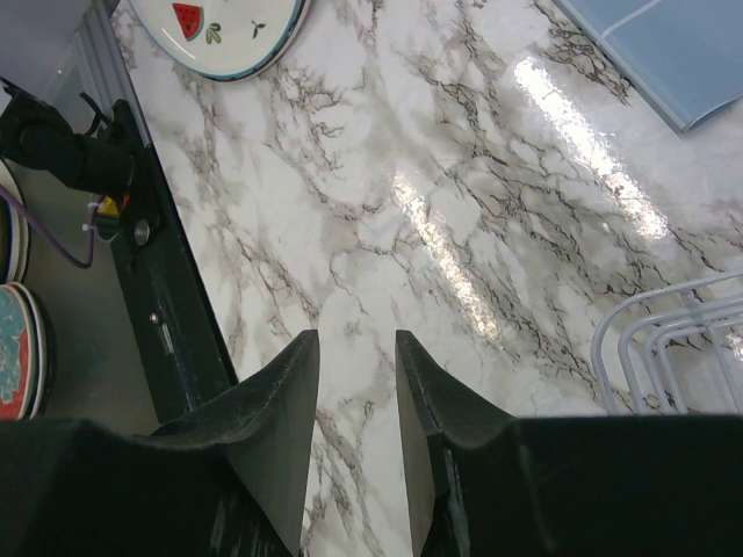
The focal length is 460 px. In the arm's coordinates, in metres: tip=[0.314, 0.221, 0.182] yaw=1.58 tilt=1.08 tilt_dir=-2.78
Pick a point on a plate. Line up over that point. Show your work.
Plate: at (223, 40)
Spot straight below the gripper: (508, 333)
Offset right in the image ~ -0.260 m
Offset up in the image ~ 0.287 m
Image right, in the arm's axes = (cos(yaw), sin(yaw)) = (cos(1.58), sin(1.58)) = (-0.009, 1.000)
Image up, in the arm's axes = (-sin(yaw), cos(yaw)) = (-1.000, -0.009)
Move = offset right * image right + offset up * image up = -0.260 * (-0.009, 1.000) + 0.287 * (-1.000, -0.009) = (-0.285, -0.263) m
Target = tip + move = (0.314, 0.221) + (-0.285, -0.263) = (0.029, -0.042) m
Distance to move = sqrt((-0.285)**2 + (-0.263)**2) = 0.388 m
Lined up before the move (within 0.02 m)? 0.388 >= 0.02, so no
